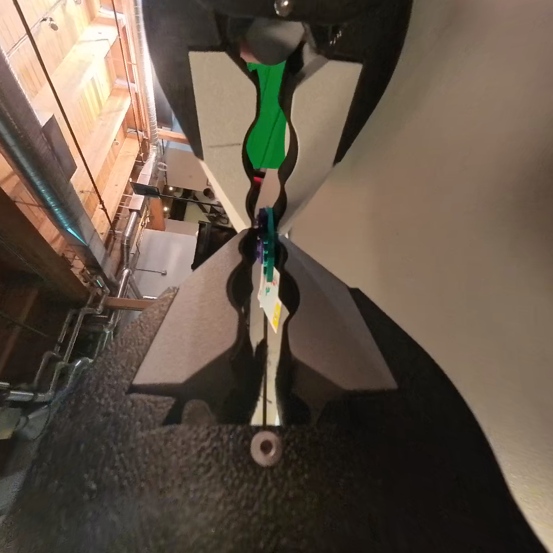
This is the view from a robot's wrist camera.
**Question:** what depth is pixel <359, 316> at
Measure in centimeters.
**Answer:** ~8.6 cm

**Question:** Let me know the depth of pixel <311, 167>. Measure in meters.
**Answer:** ~0.128 m

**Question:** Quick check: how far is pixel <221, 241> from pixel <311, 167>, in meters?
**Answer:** ~2.161 m

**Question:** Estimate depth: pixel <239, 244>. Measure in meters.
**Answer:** ~0.117 m

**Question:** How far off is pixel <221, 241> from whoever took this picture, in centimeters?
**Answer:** ~221.7 cm

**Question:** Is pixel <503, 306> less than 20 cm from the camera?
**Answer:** yep

